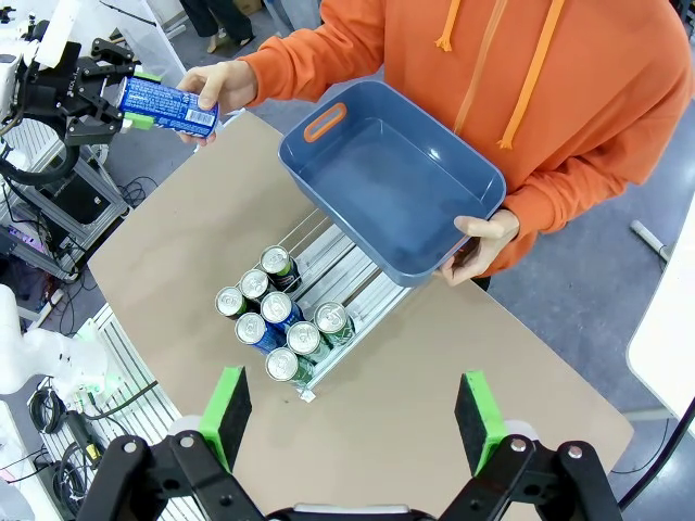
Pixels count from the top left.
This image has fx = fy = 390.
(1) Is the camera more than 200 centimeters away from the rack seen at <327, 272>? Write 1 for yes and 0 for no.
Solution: 0
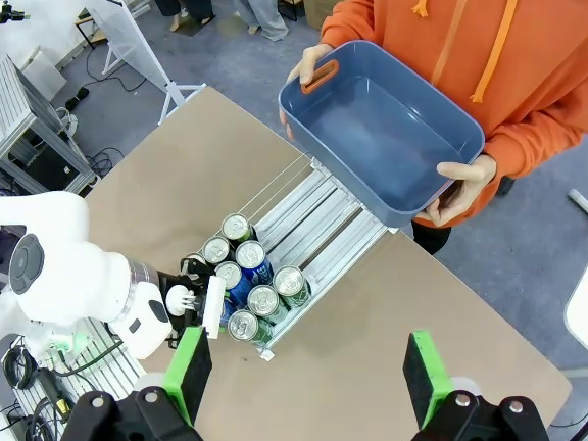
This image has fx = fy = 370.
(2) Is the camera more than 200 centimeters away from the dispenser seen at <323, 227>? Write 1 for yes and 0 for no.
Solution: 0
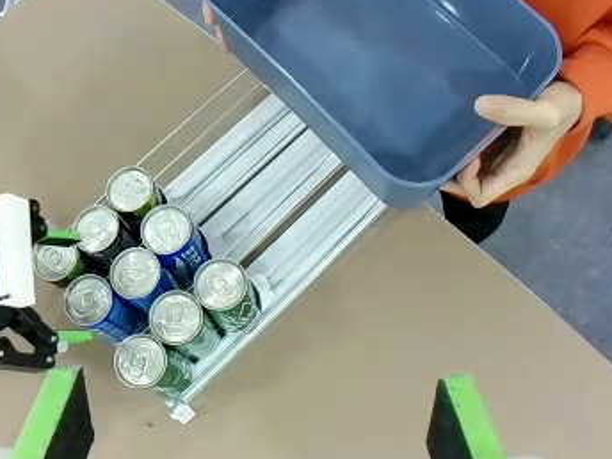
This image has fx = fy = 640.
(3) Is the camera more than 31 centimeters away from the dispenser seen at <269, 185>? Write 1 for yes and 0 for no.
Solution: 1
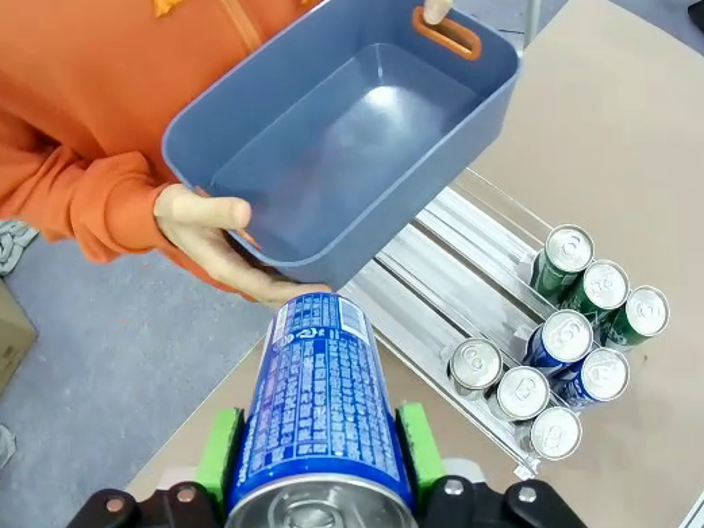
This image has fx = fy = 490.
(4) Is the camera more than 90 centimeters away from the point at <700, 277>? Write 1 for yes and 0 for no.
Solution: 0
